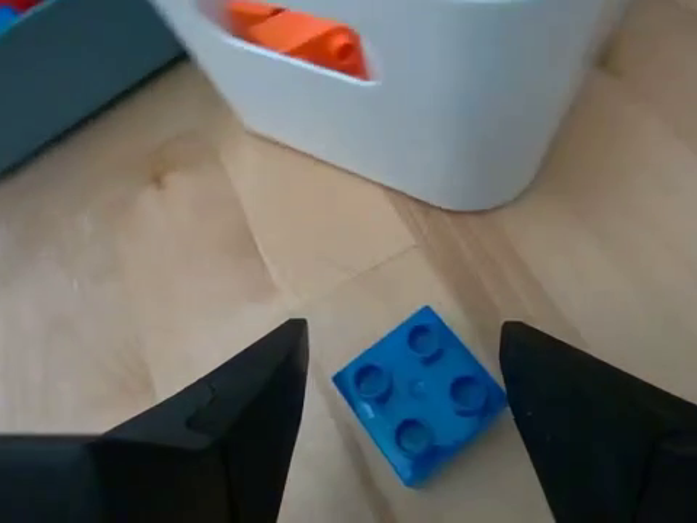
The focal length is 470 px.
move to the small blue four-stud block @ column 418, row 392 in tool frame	Right: 0.4 cm; down: 1.5 cm; forward: 0.4 cm
